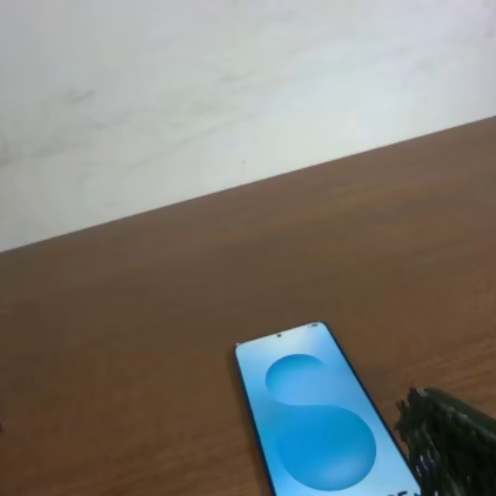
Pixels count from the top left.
Question: Is the separation between the phone at (331, 449) and the tool tip below 10 centimetres? (Y/N)
Answer: N.

